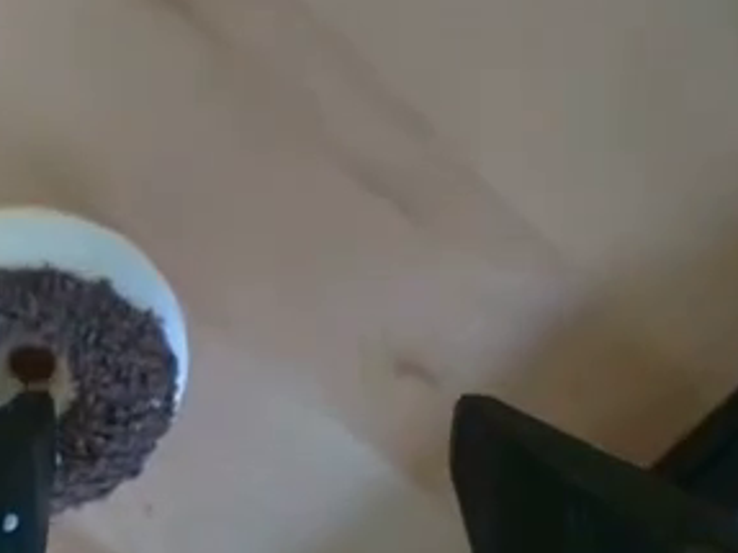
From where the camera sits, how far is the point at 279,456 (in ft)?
0.470

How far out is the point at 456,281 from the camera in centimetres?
14.2

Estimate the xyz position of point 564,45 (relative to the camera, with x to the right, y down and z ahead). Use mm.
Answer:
(28, -35, 135)

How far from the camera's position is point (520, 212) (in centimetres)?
14.1

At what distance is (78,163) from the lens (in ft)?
0.391

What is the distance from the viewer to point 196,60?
0.393ft

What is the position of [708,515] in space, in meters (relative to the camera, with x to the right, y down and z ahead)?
(0.027, 0.020, 0.075)

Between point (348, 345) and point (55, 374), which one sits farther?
point (348, 345)

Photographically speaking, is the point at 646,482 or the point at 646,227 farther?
the point at 646,227

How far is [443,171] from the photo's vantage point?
13.5 centimetres

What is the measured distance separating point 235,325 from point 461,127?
0.153 ft

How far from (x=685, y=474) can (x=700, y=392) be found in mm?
15

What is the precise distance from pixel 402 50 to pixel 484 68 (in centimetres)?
1.3

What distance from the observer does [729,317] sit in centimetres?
15.7

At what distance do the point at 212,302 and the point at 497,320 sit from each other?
48 millimetres

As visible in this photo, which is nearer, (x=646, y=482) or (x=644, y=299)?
(x=646, y=482)

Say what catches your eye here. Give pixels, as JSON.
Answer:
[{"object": "small chocolate-sprinkled donut", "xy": [24, 379]}]

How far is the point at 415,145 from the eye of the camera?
0.133 meters
